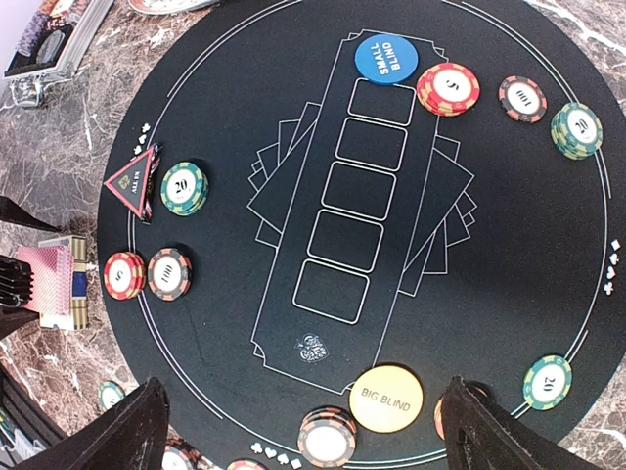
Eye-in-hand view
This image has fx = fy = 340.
Input: Camera distance of the blue small-blind button at (388, 58) in meters? Answer in JSON.
Output: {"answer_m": 0.227}
Input: From the camera's point of view, is the orange big-blind button at (386, 398) or the red triangle marker at (130, 180) farther away? Answer in JSON.
Output: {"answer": "red triangle marker"}
Input: From where this photo was taken, how far away is the spot at pixel (301, 204) in meters? Answer in JSON.
Output: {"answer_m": 0.233}
Input: Please tell me the depth of the spot at pixel (236, 50) as seen from the camera. In meters, please. Answer in JSON.
Output: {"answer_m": 0.265}
Input: Report the depth value at the spot at pixel (459, 135). In meters, please. Answer in JSON.
Output: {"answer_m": 0.212}
Input: Figure out the depth difference between the spot at pixel (104, 133) and the closer spot at pixel (352, 325)
In meters, please. Answer in JSON.
Output: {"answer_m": 0.082}
Input: Find the distance between the spot at pixel (469, 245) and the camera. In meters, please. Answer in JSON.
Output: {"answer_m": 0.203}
Input: In three-dimensional space, how far apart are the blue small-blind button at (388, 58) and the spot at pixel (469, 245) in meters? Answer in JSON.
Output: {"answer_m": 0.151}
